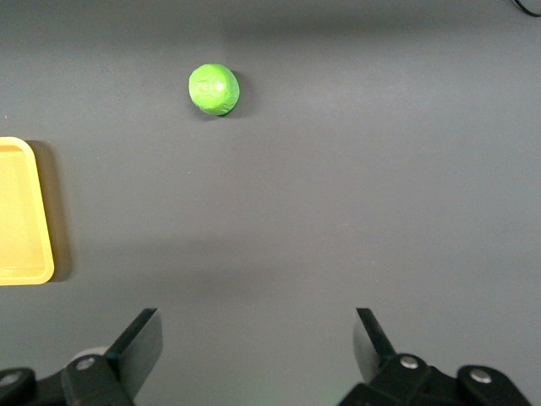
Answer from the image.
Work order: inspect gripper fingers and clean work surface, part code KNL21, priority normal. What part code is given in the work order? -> KNL21
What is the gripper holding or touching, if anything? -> The gripper does not appear to be holding anything, as its jaws are open and apart.
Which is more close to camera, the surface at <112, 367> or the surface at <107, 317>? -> the surface at <112, 367>
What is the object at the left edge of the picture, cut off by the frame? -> Tray
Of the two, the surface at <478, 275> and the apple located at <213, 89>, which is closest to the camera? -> the apple located at <213, 89>
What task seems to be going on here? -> The robot may be about to pick up the round green object, perhaps to put it in the yellow tray.
